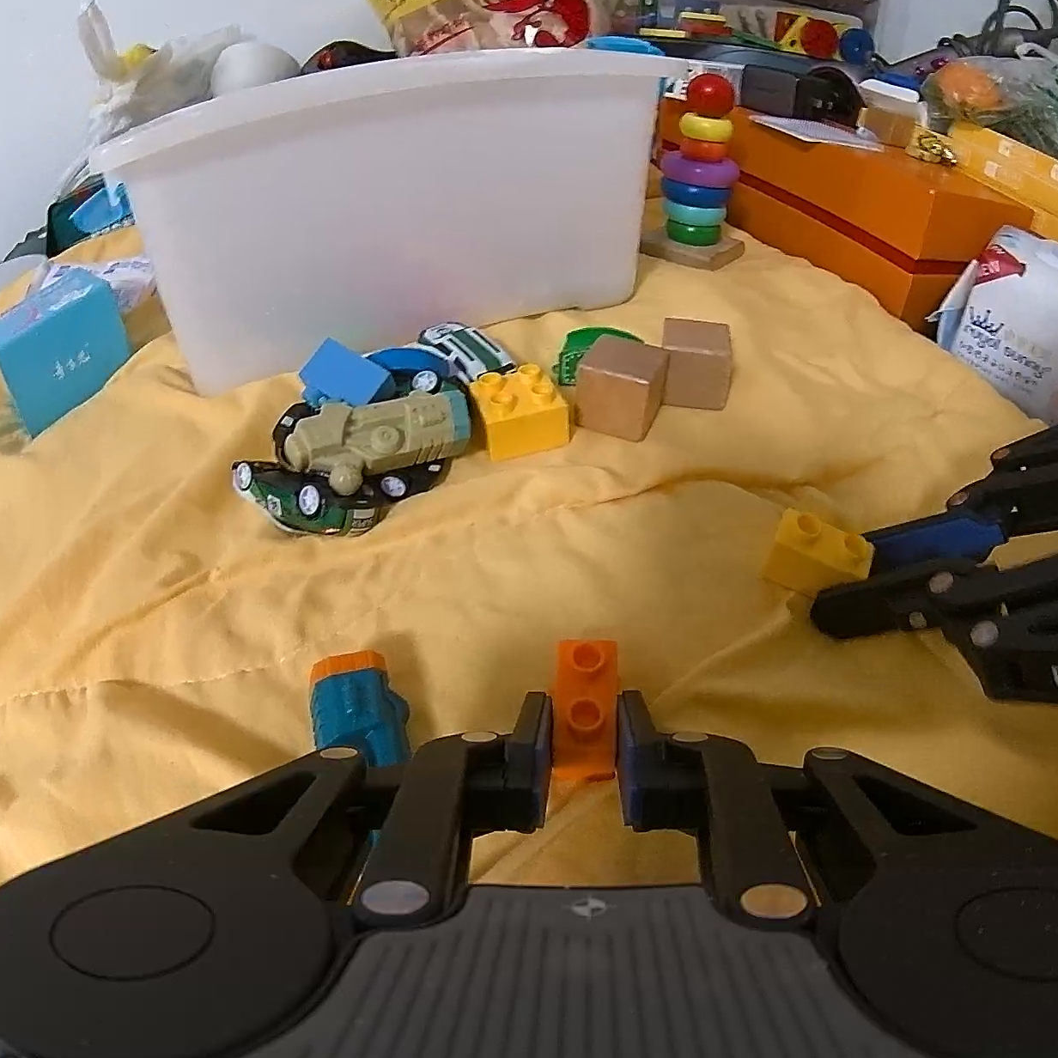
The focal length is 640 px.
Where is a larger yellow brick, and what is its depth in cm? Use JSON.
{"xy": [519, 414], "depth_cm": 23.2}
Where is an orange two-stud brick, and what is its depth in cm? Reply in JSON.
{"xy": [584, 710], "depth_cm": 14.5}
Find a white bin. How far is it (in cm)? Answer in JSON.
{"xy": [395, 203], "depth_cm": 23.9}
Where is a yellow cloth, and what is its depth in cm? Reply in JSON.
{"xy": [112, 573], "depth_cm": 18.6}
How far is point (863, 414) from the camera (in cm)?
26.3
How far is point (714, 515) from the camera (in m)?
0.217
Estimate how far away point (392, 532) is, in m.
0.210
